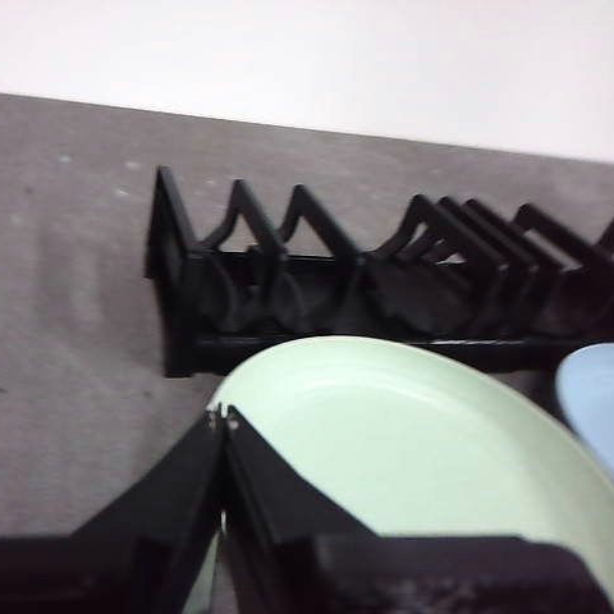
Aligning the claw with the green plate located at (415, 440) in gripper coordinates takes 10cm right and 11cm down.
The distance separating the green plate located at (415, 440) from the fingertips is 21cm.
